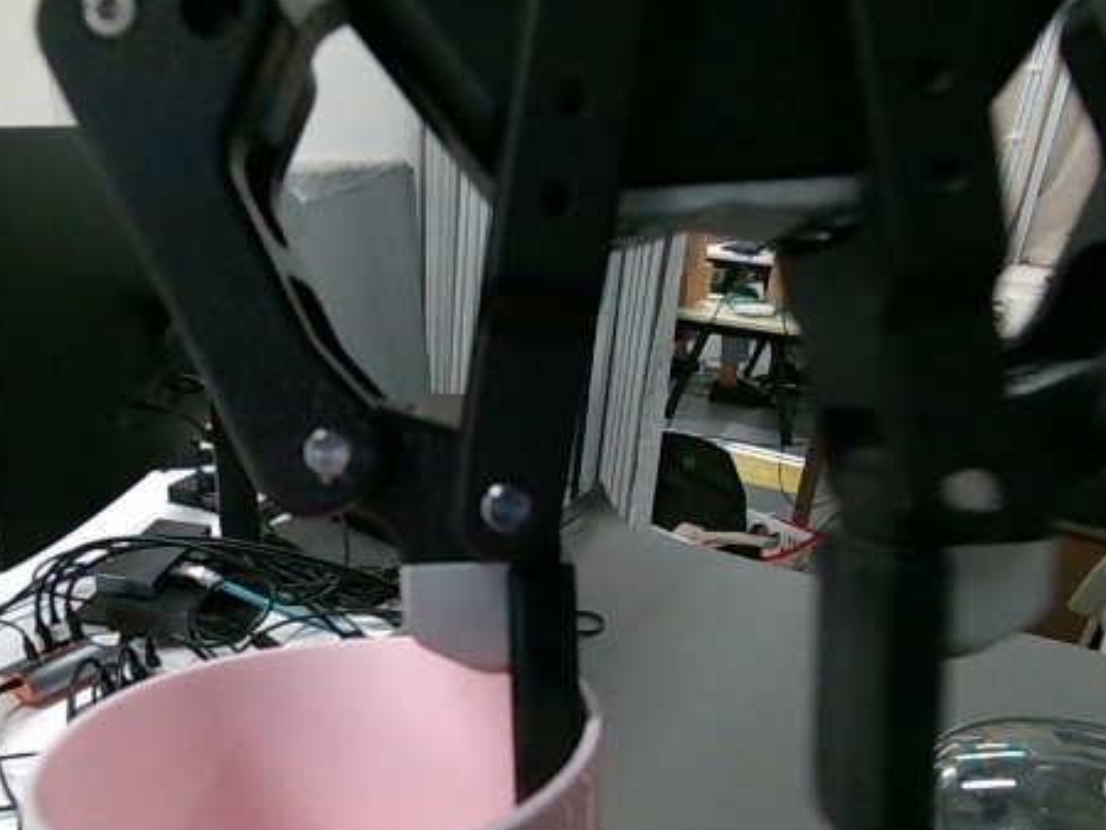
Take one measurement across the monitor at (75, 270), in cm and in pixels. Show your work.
Physical size ≈ 31.5 cm
Opposite edges: (61, 125), (100, 507)
Apparent size = √((100 − 61)² + (507 − 125)²) = 384 px
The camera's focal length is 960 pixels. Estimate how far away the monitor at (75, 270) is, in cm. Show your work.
Depth = focal length × physical size ÷ apparent size = 960 × 31.5 ÷ 384 = 78.8 cm
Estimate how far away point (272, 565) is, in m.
0.946
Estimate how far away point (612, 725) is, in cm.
82.3
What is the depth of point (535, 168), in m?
0.103
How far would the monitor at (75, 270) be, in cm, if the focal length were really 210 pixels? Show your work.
Depth = focal length × physical size ÷ apparent size = 210 × 31.5 ÷ 384 = 17.2 cm
